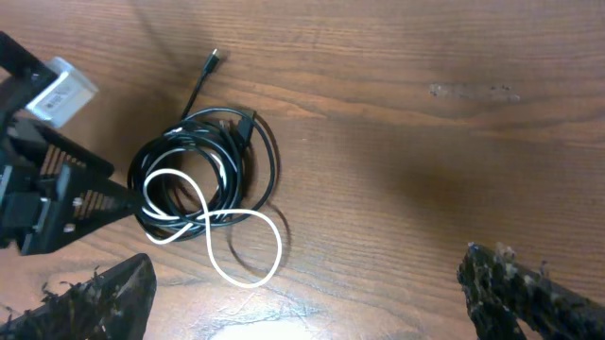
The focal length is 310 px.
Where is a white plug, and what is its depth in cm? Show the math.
Location: (72, 90)
Endpoints: (41, 119), (77, 69)
Apparent size = √((77 - 41)² + (119 - 69)²) = 62 px
True size ≈ 4.2 cm
Distance from the camera = focal length × true size / apparent size = 310 × 4.2 / 62 = 21.0 cm
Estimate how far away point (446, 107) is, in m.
0.296
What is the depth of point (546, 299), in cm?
6.3
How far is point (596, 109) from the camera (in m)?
0.272
